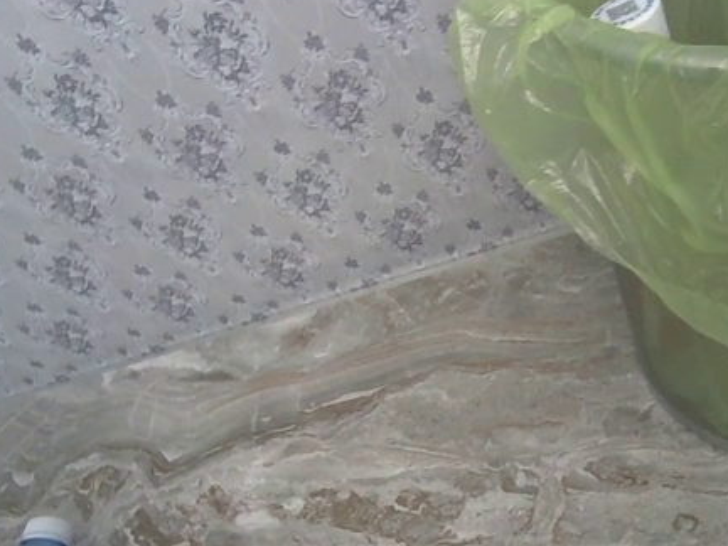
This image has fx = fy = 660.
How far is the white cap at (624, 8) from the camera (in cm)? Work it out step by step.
Physical span: about 2.6 cm
Opposite edges: (602, 5), (664, 15)
Span in the image = sqrt((664 - 602)^2 + (15 - 5)^2) = 63 px
Depth = focal length * physical span / span in the image = 660 * 2.6 / 63 = 27.2 cm
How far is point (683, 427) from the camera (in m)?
0.418
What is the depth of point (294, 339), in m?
0.582
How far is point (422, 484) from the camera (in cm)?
45.4
